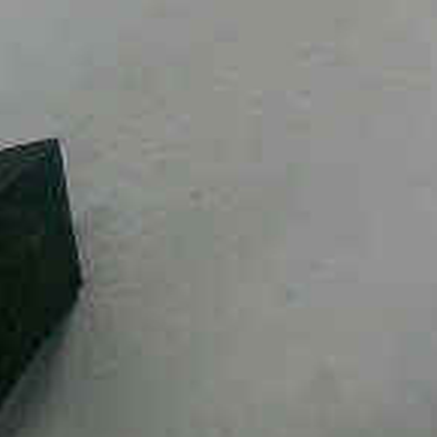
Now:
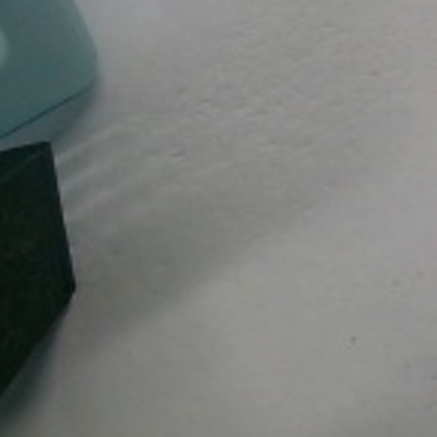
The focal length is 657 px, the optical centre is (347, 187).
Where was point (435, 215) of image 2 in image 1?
[253, 360]
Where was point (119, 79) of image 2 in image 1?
out of view
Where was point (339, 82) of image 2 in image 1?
[159, 207]
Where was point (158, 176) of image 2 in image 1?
out of view
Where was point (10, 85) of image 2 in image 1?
out of view
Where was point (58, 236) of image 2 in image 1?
on the gripper
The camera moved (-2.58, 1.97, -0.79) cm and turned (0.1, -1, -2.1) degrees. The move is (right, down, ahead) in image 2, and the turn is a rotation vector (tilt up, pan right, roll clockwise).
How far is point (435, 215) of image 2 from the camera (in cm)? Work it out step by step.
Match in image 1: (253, 360)
Lens distortion: small
Without the rotation = (253, 360) rotated by (-0.1, 1, 2.1) degrees = (258, 357)
Parallax in x = 258 − 435 = -177 px
Pixels from centre = 258 − 347 = -89 px
Depth = (focal length × move right − pixels from centre × move ahead) ÷ parallax = (657 × (-2.58) − (-89) × (-0.79)) ÷ (-177) = (-1695.06 − 70.31) ÷ (-177) = -1765.37 ÷ (-177) = 10.0 cm
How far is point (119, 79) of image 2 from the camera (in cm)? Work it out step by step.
Match in image 1: out of view, so can't triangulate
Depth by eye ≈ 10.8 cm
